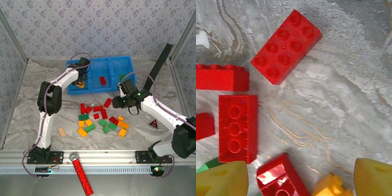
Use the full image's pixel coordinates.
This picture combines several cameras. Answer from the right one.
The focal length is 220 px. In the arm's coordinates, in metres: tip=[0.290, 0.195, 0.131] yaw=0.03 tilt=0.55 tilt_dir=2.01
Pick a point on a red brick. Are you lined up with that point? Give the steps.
Red brick: at (284, 191)
Where the gripper would land: (329, 131)
Error right in the image ~ -0.041 m
Error up in the image ~ -0.053 m
Image right, in the arm's axes = (cos(yaw), sin(yaw)) = (cos(0.03), sin(0.03)) = (1.000, 0.030)
Image up, in the arm's axes = (-sin(yaw), cos(yaw)) = (-0.030, 1.000)
Move = error right * image right + error up * image up = -0.041 * (1.000, 0.030) + (-0.053) * (-0.030, 1.000) = (-0.039, -0.054) m
Goal = tip + move = (0.290, 0.195) + (-0.039, -0.054) = (0.251, 0.141) m
Length of the move = sqrt((-0.039)**2 + (-0.054)**2) = 0.067 m
Lined up (within 0.02 m)? 0.067 >= 0.02, so no
